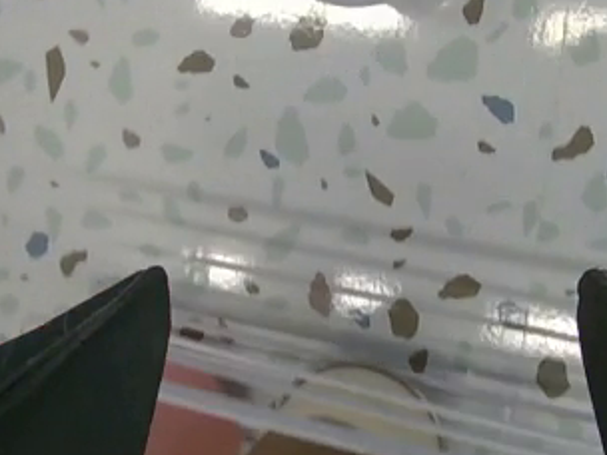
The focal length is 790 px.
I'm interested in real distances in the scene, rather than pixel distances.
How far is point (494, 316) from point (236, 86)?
158 mm

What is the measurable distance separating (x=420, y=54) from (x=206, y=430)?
0.615 feet

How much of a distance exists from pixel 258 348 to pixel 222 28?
15.4 centimetres

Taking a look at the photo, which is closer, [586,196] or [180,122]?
[586,196]

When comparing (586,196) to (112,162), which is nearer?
(586,196)

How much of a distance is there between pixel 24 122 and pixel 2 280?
0.286 ft

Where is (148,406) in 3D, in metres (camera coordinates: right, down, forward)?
(-0.026, 0.031, 0.140)

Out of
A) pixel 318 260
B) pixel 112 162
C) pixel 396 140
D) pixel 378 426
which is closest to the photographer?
pixel 378 426

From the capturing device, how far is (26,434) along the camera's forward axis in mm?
94

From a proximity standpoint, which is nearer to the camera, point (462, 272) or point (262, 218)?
point (462, 272)

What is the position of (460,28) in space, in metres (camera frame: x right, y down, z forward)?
(0.066, -0.084, 0.326)

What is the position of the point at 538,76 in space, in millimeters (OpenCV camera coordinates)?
(98, -63, 318)

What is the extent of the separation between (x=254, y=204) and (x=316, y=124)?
50 mm

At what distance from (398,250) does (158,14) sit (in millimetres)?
158

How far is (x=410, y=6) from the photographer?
331 millimetres

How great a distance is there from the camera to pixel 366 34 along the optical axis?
1.117 feet

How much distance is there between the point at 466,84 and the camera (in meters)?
0.330

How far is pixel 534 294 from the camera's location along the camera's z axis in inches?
13.28

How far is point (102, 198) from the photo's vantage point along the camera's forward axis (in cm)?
40.5

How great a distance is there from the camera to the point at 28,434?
94 millimetres

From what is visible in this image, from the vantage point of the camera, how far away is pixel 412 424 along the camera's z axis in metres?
0.306

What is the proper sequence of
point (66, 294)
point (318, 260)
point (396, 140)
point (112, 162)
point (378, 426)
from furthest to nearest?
point (66, 294), point (112, 162), point (318, 260), point (396, 140), point (378, 426)

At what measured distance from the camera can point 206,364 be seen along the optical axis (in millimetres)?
399
